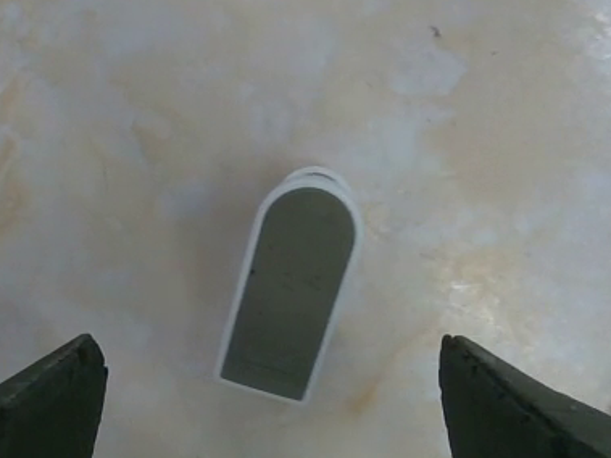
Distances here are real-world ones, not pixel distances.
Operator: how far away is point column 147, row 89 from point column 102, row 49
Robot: 1.8 cm
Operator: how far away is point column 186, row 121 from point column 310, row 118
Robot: 3.8 cm
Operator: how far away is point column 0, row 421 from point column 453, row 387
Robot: 9.2 cm
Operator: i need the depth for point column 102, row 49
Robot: 19.2 cm
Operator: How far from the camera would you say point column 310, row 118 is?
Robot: 19.3 cm
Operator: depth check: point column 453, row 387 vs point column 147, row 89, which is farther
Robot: Point column 147, row 89
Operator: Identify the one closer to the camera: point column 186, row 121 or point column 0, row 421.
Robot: Point column 0, row 421
